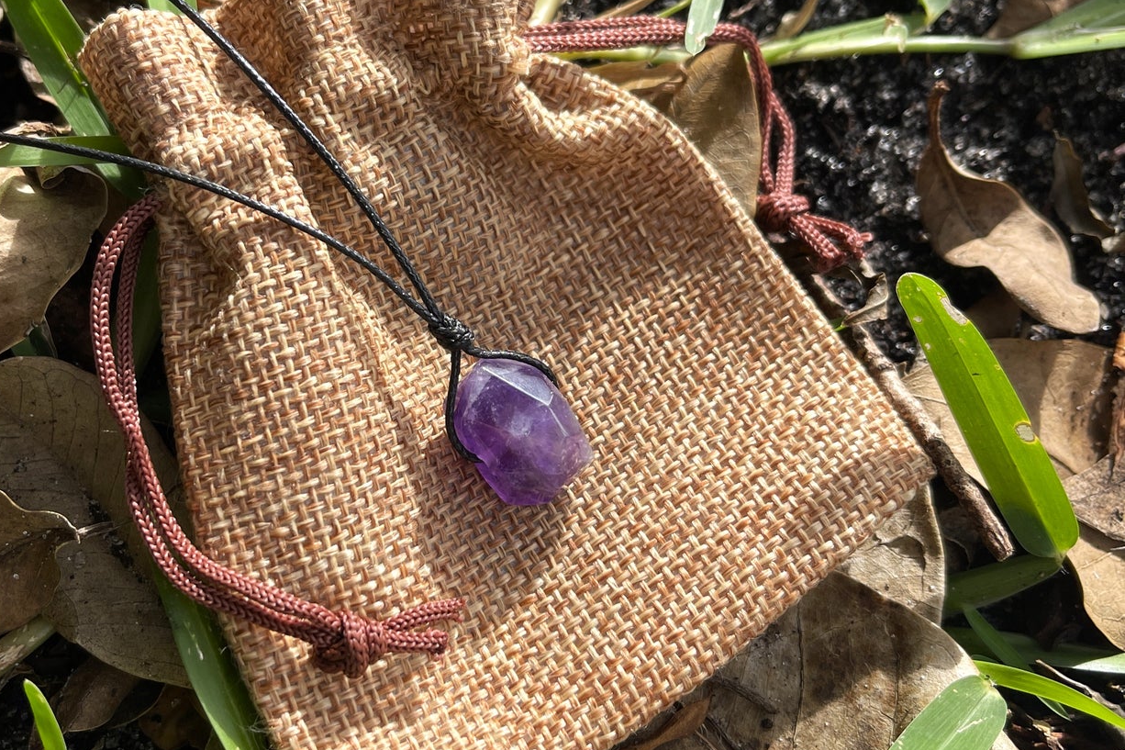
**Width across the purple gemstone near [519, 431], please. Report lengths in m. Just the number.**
0.013

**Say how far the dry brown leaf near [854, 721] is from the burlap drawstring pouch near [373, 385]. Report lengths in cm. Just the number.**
7.9

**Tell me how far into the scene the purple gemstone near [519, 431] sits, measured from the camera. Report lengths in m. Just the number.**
0.209

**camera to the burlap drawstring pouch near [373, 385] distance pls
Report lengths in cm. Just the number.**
21.6

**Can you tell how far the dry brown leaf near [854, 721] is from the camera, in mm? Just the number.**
227

